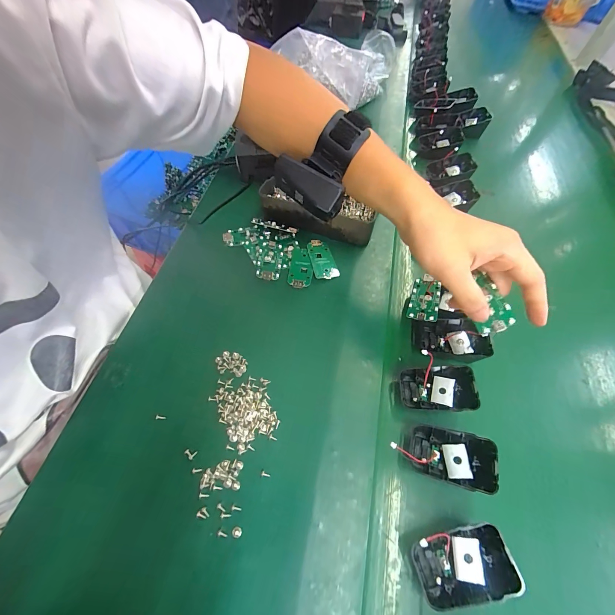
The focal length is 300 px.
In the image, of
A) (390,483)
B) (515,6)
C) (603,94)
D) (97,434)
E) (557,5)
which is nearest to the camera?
(390,483)

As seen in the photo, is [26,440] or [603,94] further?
[603,94]

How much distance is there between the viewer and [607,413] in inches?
17.36

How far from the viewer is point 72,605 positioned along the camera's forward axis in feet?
0.83

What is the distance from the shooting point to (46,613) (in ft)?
0.82

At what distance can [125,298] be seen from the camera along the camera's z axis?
0.37 metres

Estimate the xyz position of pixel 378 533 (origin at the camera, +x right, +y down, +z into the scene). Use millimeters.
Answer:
(62, 197, 259)

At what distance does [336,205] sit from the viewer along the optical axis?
27.3cm

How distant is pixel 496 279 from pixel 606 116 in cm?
68.5

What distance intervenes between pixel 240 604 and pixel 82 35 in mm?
400

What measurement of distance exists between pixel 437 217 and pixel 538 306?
0.12 metres

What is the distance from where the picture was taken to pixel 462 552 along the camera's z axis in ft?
0.78

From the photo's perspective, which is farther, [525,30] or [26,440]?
[525,30]

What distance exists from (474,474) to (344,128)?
31.8cm

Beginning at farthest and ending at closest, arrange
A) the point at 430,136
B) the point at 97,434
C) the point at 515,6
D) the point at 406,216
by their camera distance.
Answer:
the point at 515,6 > the point at 430,136 > the point at 97,434 > the point at 406,216

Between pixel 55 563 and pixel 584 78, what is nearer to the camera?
pixel 55 563

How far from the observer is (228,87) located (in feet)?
0.82

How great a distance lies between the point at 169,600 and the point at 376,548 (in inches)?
6.67

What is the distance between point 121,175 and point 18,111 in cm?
50.2

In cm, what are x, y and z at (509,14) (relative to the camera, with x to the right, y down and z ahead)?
(68.7, -99.5, 101.2)

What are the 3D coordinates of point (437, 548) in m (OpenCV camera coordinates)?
(0.106, 0.198, 0.244)

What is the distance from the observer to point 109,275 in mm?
362

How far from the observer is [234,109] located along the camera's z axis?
0.27 m
